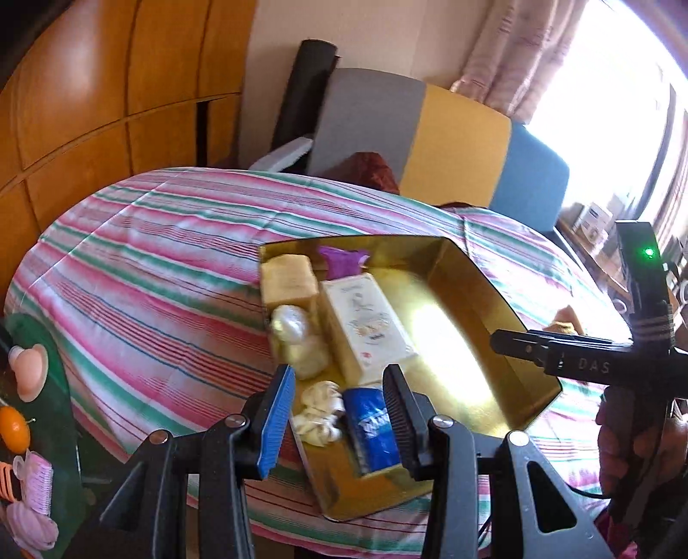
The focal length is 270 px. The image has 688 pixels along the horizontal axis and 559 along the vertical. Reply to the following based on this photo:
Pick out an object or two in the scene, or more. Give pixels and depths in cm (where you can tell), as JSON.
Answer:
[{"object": "pale wall", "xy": [366, 26]}, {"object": "striped cloth", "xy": [150, 257], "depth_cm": 31.2}, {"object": "chair", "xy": [452, 142], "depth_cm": 82.3}, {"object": "pink curtain", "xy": [516, 56]}, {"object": "window", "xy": [623, 107]}]

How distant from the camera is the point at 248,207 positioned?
0.438 meters

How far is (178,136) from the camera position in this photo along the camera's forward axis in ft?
2.451

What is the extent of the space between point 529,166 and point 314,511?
126.4cm

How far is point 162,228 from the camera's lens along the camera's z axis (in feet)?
1.197

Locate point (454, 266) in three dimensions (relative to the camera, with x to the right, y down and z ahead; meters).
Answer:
(0.173, -0.050, 0.367)

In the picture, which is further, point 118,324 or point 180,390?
point 118,324

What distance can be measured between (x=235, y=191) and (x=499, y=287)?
53.4cm

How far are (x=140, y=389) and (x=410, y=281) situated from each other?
357mm

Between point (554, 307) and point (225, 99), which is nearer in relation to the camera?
point (554, 307)

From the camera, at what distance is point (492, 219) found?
561mm

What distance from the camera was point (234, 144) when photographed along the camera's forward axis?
1.153 meters

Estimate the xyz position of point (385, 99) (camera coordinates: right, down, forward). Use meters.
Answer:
(0.181, -0.770, 0.791)

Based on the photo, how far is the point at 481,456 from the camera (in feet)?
0.206

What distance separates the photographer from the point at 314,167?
985 mm

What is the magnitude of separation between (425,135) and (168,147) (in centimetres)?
98.1

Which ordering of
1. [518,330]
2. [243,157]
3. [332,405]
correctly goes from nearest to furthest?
[332,405] → [518,330] → [243,157]

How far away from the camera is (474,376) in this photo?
269 millimetres
